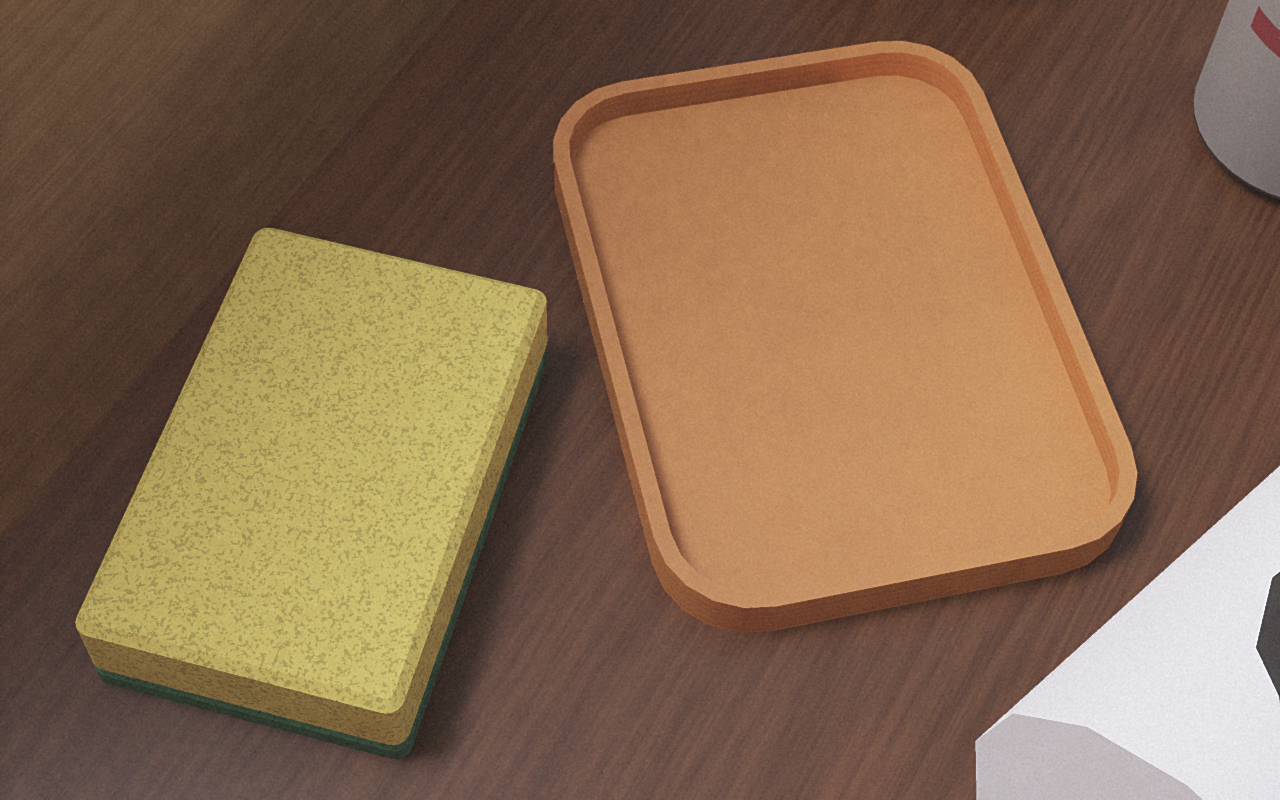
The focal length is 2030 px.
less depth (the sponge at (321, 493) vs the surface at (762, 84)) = sponge at (321, 493)
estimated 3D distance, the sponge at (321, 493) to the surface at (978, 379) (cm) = 14.6
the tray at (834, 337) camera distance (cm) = 45.2
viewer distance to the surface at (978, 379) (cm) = 44.7
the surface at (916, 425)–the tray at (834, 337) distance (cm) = 2.8
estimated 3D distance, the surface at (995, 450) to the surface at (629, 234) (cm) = 9.7
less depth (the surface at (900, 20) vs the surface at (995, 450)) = surface at (995, 450)
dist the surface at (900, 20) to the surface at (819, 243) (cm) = 7.6
